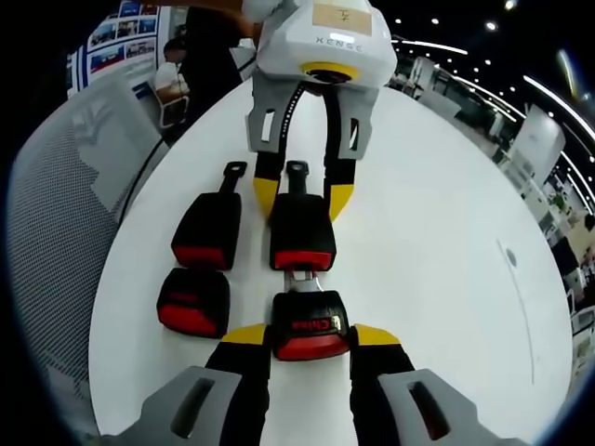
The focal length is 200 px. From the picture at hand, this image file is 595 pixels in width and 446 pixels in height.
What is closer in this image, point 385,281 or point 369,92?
point 369,92

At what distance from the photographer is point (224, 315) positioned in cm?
11.8

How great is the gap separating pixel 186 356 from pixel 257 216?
15.2 cm

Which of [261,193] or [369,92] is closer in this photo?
[369,92]

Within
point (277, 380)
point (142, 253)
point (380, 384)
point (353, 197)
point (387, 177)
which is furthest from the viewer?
point (387, 177)

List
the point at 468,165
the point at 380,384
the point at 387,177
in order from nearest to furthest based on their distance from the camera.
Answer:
the point at 380,384
the point at 387,177
the point at 468,165

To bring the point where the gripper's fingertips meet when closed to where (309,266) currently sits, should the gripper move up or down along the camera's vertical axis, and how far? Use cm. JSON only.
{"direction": "up", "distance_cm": 3.1}

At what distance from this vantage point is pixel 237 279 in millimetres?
156

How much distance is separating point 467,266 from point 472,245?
5.3cm

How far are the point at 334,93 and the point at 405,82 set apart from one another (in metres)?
5.18

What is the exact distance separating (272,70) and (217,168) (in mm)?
183

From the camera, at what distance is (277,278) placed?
16.3cm

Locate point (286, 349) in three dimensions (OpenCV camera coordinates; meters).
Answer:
(-0.010, 0.075, 0.105)

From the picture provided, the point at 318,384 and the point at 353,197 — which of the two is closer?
the point at 318,384

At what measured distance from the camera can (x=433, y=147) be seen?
43.7 centimetres

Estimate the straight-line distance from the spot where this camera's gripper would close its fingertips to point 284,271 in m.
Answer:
0.05

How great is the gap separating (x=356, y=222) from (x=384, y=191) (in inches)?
3.23

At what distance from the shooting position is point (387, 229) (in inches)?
8.40

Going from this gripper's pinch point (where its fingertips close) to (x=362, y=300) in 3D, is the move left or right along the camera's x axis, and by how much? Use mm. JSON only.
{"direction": "right", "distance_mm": 47}

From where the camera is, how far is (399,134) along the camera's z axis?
426 millimetres

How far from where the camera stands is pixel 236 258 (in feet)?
0.55

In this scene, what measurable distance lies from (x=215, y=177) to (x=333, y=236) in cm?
17.2

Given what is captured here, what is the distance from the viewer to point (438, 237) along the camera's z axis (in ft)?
0.72

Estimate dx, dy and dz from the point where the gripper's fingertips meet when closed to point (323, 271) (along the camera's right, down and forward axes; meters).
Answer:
(0.013, -0.023, 0.046)

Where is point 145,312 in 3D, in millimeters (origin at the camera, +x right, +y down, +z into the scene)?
(-139, 74, 119)

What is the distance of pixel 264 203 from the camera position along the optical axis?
0.584 ft

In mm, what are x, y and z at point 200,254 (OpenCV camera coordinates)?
(-80, 20, 137)
